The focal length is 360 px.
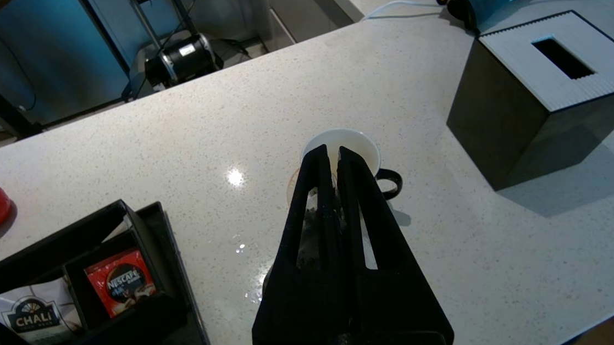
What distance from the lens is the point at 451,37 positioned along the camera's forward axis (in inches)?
25.37

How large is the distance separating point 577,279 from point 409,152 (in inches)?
9.77

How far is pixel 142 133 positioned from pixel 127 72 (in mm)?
1425

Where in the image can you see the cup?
(354,143)

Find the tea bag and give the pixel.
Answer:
(313,225)

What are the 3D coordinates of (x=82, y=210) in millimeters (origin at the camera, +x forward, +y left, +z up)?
(517, 327, -56)

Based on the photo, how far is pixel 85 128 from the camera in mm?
612

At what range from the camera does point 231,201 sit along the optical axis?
50.5 centimetres

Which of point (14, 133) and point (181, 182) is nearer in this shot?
point (181, 182)

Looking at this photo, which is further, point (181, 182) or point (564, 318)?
point (181, 182)

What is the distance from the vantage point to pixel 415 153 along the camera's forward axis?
20.51 inches

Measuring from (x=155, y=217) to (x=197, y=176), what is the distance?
0.083 meters

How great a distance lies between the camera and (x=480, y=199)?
1.549 ft

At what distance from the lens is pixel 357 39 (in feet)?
2.179

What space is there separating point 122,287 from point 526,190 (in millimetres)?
517

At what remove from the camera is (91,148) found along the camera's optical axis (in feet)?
1.914

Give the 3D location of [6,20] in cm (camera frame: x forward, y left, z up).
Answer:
(138.0, 116.3, 59.2)

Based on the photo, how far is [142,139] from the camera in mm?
584

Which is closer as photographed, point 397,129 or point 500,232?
point 500,232
